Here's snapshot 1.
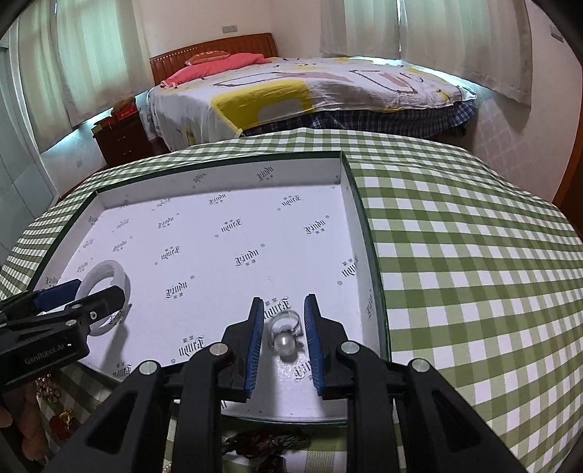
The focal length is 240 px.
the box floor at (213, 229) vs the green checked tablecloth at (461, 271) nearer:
green checked tablecloth
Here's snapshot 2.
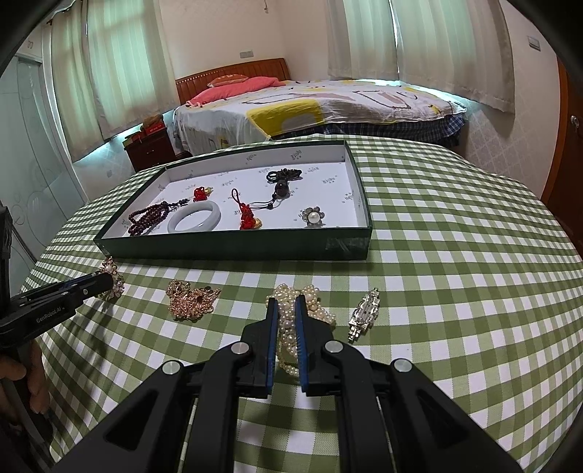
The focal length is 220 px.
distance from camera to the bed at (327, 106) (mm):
549
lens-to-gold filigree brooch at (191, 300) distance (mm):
170
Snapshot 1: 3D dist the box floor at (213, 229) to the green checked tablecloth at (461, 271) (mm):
211
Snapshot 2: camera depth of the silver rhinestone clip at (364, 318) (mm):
137
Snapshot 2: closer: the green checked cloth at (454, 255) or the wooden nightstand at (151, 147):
green checked cloth
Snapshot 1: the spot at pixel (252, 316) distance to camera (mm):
101
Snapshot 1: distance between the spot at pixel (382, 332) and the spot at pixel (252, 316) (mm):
60
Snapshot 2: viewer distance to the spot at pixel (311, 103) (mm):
529
